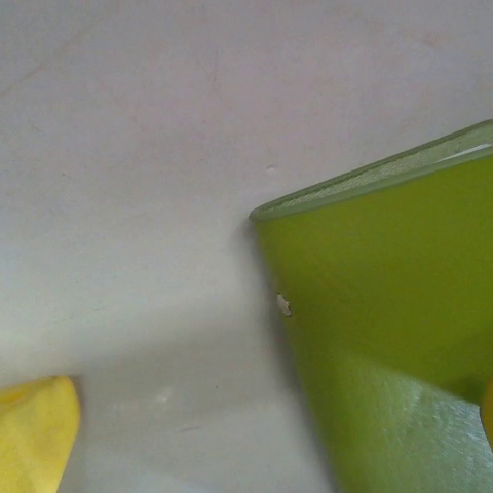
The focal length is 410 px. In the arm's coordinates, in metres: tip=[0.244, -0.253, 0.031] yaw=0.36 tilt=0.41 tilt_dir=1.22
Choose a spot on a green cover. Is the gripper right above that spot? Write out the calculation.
Green cover: at (416, 264)
Spot straight below the gripper: (263, 370)
Offset right in the image ~ 0.032 m
Offset up in the image ~ 0.029 m
Image right, in the arm's axes = (cos(yaw), sin(yaw)) = (cos(0.36), sin(0.36)) = (0.936, 0.352)
Image up, in the arm's axes = (-sin(yaw), cos(yaw)) = (-0.352, 0.936)
Move = offset right * image right + offset up * image up = 0.032 * (0.936, 0.352) + 0.029 * (-0.352, 0.936) = (0.020, 0.038) m
Goal = tip + move = (0.244, -0.253) + (0.020, 0.038) = (0.264, -0.215) m
Length of the move = sqrt(0.020**2 + 0.038**2) = 0.043 m
Lined up (within 0.02 m)? 0.043 >= 0.02, so no
